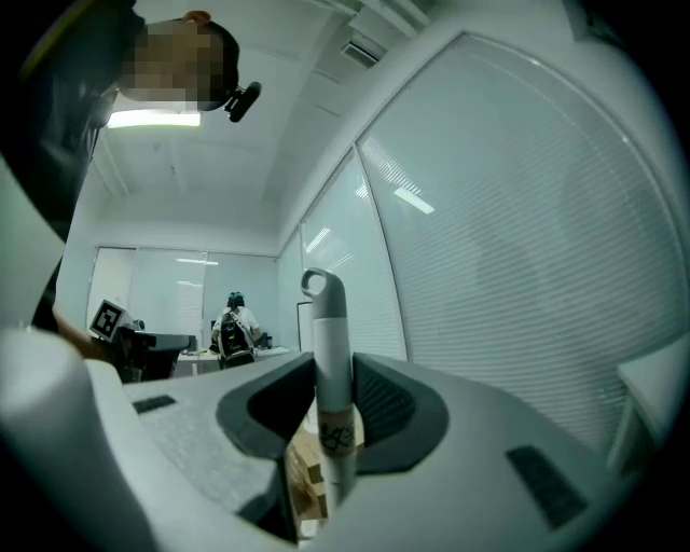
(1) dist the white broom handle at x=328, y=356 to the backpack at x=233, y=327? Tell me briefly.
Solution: Best guess: 1.63 metres.
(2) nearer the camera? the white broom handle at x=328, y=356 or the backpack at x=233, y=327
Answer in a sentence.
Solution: The white broom handle is in front.
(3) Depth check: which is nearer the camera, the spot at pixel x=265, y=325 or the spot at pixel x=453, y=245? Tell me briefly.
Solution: The spot at pixel x=453, y=245, it seems.
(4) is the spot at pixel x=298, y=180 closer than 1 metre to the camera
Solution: no
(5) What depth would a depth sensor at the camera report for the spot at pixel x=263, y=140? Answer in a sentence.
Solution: Its depth is about 1.75 metres.
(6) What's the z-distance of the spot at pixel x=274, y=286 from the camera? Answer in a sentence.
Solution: It's 2.56 metres away.
